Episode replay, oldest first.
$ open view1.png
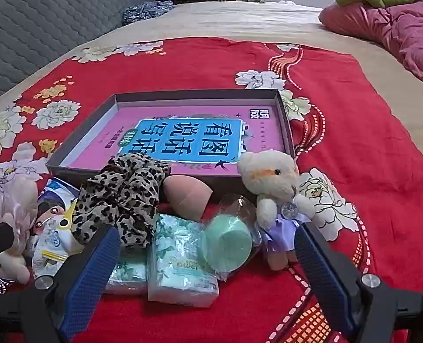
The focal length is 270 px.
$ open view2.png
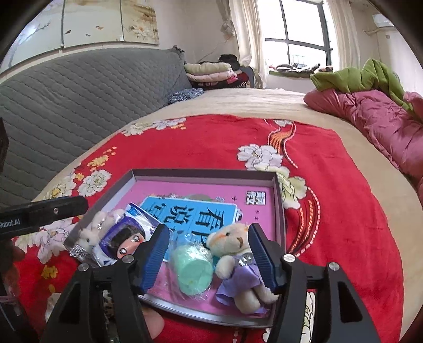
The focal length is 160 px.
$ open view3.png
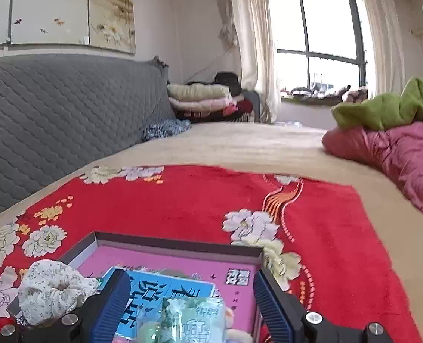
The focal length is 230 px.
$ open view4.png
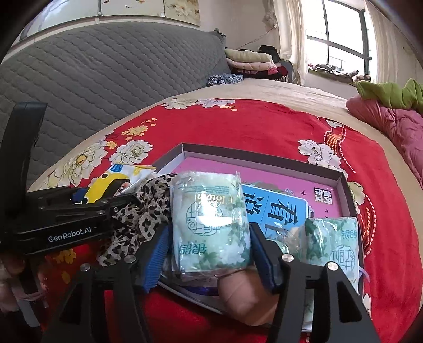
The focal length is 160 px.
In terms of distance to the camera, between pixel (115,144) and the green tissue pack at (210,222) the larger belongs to pixel (115,144).
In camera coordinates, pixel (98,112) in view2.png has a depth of 620 mm.
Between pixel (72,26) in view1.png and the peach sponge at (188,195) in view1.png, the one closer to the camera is the peach sponge at (188,195) in view1.png.
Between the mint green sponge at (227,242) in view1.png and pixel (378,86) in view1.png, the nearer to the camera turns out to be the mint green sponge at (227,242) in view1.png.
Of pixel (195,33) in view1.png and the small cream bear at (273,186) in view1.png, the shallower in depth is the small cream bear at (273,186) in view1.png.
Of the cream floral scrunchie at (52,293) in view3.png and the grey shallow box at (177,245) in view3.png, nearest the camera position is the cream floral scrunchie.
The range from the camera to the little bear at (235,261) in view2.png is 139 mm.
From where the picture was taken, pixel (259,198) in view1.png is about 224 mm away.
